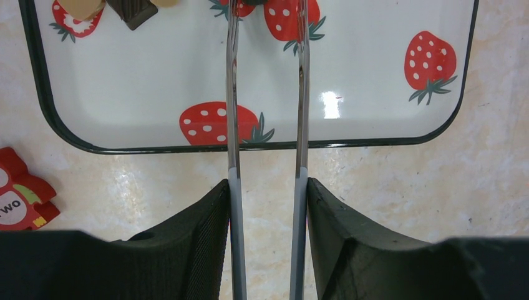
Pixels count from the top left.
### Suppose the chocolate at (133, 12) stays put and the red owl at (28, 210) is blown toward it. Would the red owl at (28, 210) drift to the right in the photo?
yes

### If this image were displayed mirrored, would the red owl at (28, 210) show up on the right or left half?
right

### If you faced the camera, which of your ears, left or right, would be nearer to the chocolate at (133, 12)?
right

